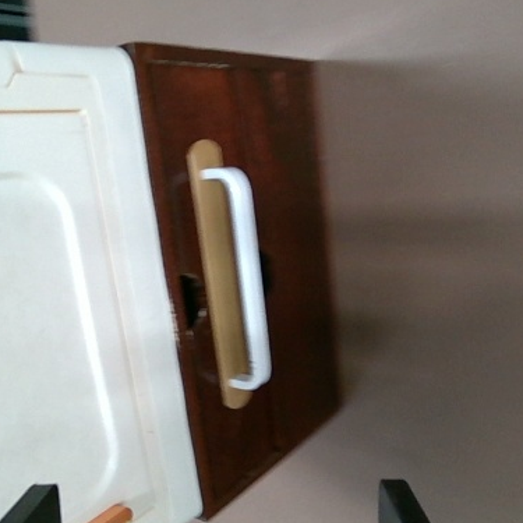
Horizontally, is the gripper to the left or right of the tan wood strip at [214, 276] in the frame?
Right.

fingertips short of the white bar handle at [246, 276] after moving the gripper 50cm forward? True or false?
False.

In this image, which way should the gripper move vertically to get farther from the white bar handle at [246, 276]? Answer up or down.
Down.

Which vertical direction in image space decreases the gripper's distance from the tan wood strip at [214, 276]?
Up.

